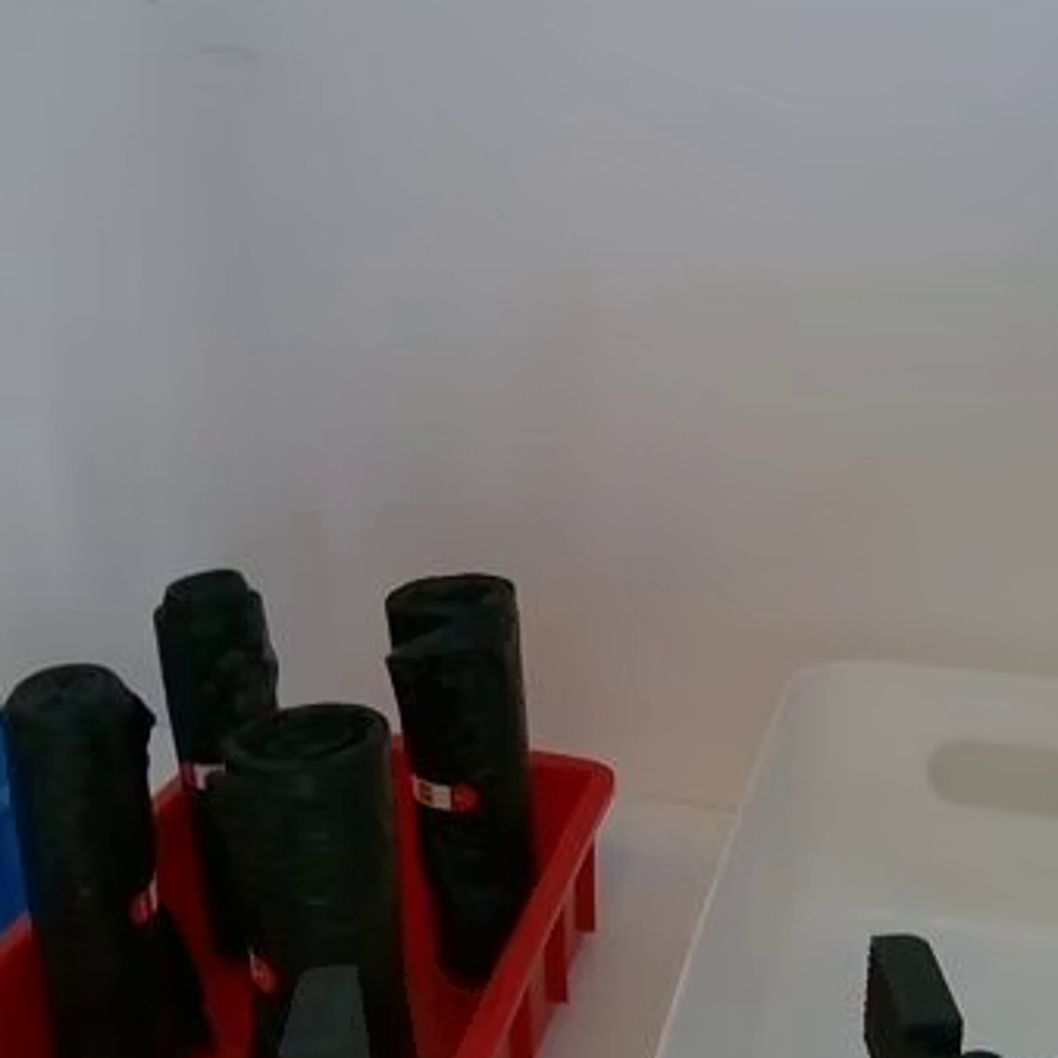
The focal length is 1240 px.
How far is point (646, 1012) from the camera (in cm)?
47.6
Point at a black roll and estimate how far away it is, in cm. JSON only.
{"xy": [455, 627], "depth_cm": 42.7}
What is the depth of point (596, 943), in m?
0.517
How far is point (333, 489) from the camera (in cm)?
61.4
